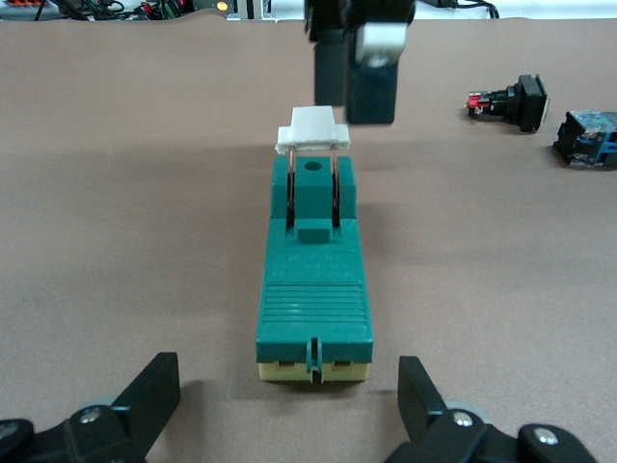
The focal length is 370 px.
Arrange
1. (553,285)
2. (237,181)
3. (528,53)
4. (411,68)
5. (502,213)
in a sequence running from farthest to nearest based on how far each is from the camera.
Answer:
(528,53) → (411,68) → (237,181) → (502,213) → (553,285)

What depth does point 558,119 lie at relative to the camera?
0.346 metres

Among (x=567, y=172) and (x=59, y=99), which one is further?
(x=59, y=99)

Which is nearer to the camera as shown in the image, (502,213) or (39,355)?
(39,355)

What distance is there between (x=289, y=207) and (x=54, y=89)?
357 millimetres

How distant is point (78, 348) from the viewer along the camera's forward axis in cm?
16.5

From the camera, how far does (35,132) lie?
316 mm

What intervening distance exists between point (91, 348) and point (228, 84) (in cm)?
32.0

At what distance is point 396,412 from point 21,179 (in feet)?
0.947

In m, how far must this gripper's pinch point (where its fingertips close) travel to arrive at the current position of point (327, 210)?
0.078

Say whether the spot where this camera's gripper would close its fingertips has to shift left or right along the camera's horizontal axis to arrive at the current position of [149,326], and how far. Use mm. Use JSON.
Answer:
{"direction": "left", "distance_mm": 65}

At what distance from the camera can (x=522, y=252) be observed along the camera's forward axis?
0.214 metres

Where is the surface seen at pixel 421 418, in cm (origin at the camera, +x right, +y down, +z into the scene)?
(3.5, 5.7, 11.6)

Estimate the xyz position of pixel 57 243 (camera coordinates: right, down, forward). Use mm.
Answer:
(-147, 5, 215)

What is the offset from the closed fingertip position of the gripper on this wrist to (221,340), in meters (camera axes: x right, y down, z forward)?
(-0.030, -0.015, 0.004)

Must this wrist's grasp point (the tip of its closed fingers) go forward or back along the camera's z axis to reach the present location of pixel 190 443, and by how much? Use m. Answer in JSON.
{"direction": "back", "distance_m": 0.028}

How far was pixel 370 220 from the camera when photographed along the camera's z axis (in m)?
0.233

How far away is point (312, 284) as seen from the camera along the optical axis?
0.506 ft

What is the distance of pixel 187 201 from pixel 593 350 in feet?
0.771

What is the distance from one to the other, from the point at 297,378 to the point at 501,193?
0.194 metres

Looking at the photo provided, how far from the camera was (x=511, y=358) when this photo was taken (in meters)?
0.163

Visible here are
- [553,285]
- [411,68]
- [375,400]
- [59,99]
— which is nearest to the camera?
[375,400]

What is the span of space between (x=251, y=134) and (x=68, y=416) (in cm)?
23.8

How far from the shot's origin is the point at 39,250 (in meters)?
0.211

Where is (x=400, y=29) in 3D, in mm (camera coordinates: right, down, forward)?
(35, -81, 146)

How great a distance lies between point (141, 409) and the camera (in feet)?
0.392

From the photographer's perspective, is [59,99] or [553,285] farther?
[59,99]
